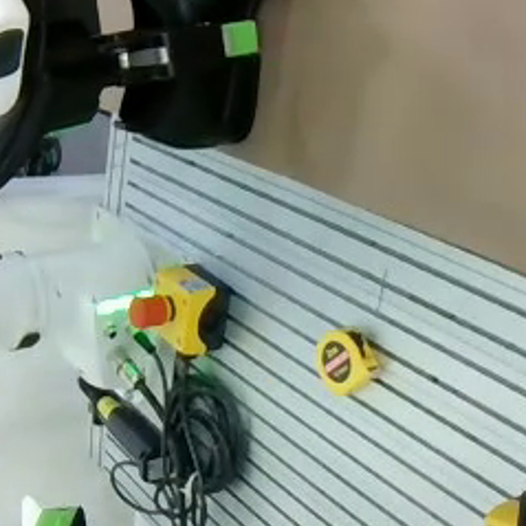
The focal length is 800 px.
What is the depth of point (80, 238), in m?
2.173
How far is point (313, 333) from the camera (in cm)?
79.9
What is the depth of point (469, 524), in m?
0.667
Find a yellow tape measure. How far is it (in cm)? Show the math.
Location: (346, 362)
Opposite edges: (331, 332), (359, 389)
Span in the image = √((359 − 331)² + (389 − 332)²) = 64 px
Actual span ≈ 6.0 cm
Distance from the camera = focal length × actual span / span in the image = 800 × 6.0 / 64 = 75.0 cm
